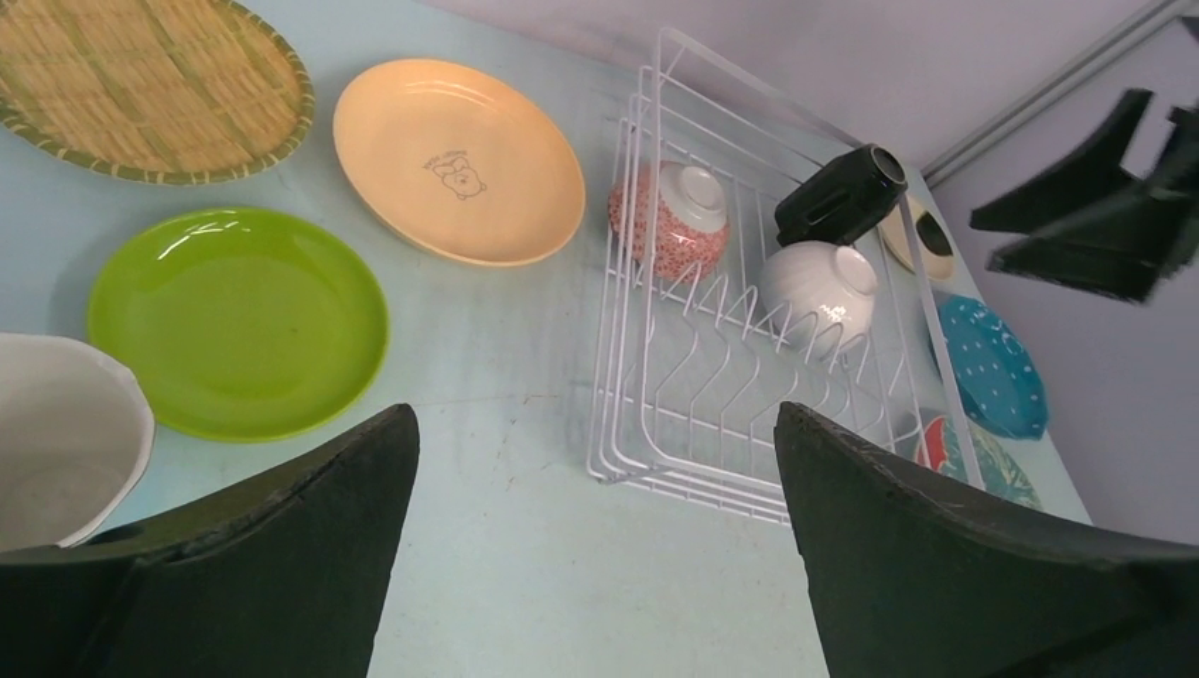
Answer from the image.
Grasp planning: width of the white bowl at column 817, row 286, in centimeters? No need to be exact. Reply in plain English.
The true width of the white bowl at column 817, row 286 is 10 cm.
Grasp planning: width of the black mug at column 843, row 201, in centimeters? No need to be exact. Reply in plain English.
The true width of the black mug at column 843, row 201 is 8 cm.
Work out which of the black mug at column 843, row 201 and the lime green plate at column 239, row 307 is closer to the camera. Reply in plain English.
Of the black mug at column 843, row 201 and the lime green plate at column 239, row 307, the camera is closer to the lime green plate.
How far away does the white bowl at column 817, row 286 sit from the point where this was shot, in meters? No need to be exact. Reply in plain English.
Looking through the camera, the white bowl at column 817, row 286 is about 0.54 m away.
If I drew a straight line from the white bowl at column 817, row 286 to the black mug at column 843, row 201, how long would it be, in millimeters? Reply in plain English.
The distance of the white bowl at column 817, row 286 from the black mug at column 843, row 201 is about 97 mm.
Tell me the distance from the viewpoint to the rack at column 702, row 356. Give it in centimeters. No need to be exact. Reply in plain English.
Relative to the camera, the rack at column 702, row 356 sits at a depth of 54 cm.
